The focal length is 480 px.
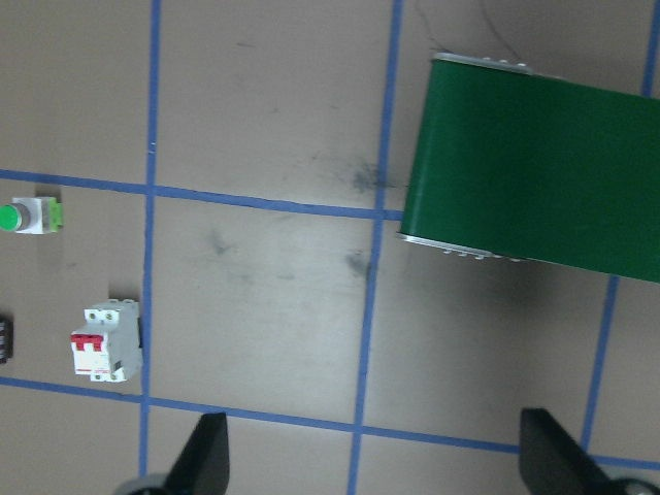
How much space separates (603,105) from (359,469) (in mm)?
434

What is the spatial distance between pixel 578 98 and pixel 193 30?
364mm

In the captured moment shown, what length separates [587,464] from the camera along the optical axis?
11.2 centimetres

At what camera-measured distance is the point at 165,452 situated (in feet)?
1.764

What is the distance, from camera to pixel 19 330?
20.77 inches

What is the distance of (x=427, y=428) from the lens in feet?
1.705

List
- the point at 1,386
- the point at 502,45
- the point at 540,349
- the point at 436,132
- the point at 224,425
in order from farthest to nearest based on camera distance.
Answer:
the point at 1,386, the point at 540,349, the point at 502,45, the point at 436,132, the point at 224,425

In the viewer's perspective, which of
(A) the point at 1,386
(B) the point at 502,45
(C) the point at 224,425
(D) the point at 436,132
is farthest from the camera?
(A) the point at 1,386

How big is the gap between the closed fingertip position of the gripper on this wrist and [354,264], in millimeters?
339

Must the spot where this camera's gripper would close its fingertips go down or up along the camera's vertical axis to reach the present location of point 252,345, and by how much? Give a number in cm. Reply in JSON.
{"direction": "down", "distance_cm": 4.7}

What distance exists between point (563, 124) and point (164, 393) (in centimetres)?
48.0

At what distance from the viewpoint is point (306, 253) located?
0.497m

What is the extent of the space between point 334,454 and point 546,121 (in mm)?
399

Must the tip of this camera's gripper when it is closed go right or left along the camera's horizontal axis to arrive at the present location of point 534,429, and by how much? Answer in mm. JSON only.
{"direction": "right", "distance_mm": 45}

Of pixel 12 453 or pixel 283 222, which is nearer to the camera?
pixel 283 222

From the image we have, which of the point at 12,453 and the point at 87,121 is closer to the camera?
the point at 87,121

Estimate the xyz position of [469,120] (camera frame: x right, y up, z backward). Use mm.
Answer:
(116, 109, -404)

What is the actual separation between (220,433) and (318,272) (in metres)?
0.366

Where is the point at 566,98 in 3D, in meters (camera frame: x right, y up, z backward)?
(0.195, 0.126, -0.398)

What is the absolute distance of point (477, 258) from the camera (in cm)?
49.2

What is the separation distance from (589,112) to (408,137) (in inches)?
6.24

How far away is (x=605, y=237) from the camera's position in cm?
42.2

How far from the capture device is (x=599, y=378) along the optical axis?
0.503 metres

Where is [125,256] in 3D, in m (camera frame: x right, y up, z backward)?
(-0.221, -0.007, -0.510)

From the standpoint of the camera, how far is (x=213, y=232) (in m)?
0.500

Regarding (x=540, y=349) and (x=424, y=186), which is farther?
(x=540, y=349)

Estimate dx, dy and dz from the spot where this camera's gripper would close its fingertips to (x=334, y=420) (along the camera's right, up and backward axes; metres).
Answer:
(-0.010, -0.129, -0.363)
